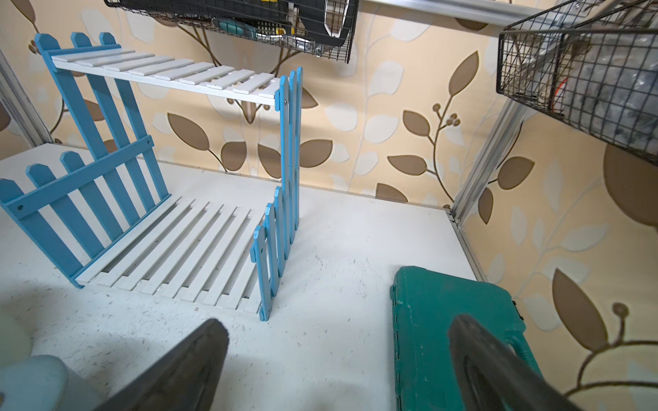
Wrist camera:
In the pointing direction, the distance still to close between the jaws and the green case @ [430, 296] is 0.198 m.
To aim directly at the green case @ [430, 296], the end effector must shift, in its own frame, down.
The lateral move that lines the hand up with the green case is 0.147 m to the right.
